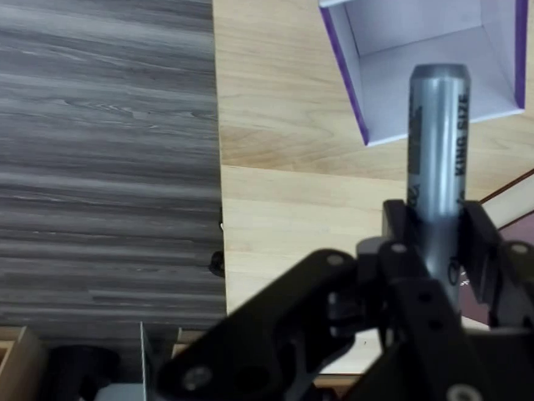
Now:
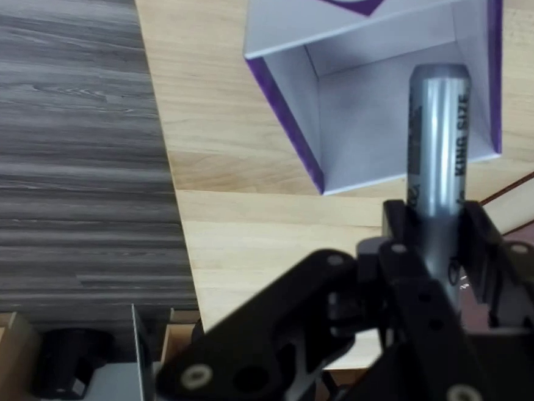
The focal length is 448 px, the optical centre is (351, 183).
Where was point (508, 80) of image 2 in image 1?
[527, 66]
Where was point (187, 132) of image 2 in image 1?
[239, 107]
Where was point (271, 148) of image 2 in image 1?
[311, 126]
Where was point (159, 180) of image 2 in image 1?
[176, 195]
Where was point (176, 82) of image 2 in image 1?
[235, 57]
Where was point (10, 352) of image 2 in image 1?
[17, 367]
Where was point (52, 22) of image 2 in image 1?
[89, 41]
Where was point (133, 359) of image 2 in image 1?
[138, 379]
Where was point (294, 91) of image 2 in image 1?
[347, 53]
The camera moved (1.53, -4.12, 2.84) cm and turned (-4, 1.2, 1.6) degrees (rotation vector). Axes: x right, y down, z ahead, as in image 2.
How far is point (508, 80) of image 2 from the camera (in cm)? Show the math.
Same point in image 1: (527, 66)
Lens distortion: small
Without the rotation = (527, 66) rotated by (4, -1.2, -1.6) degrees = (516, 28)
Parallax in y = 28 - 80 = -52 px
Pixels from centre = 28 - 183 = -155 px
Depth = (focal length * move down - pixels from centre * move ahead) / parallax = (448 * (-4.12) - (-155) * 2.84) / (-52) = (-1845.76 - (-440.2)) / (-52) = -1405.56 / (-52) = 27.0 cm
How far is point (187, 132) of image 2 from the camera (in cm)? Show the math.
Same point in image 1: (239, 107)
Lens distortion: small
Without the rotation = (239, 107) rotated by (4, -1.2, -1.6) degrees = (225, 77)
Parallax in y = 77 - 132 = -55 px
Pixels from centre = 77 - 183 = -106 px
Depth = (focal length * move down - pixels from centre * move ahead) / parallax = (448 * (-4.12) - (-106) * 2.84) / (-55) = (-1845.76 - (-301.04)) / (-55) = -1544.72 / (-55) = 28.1 cm
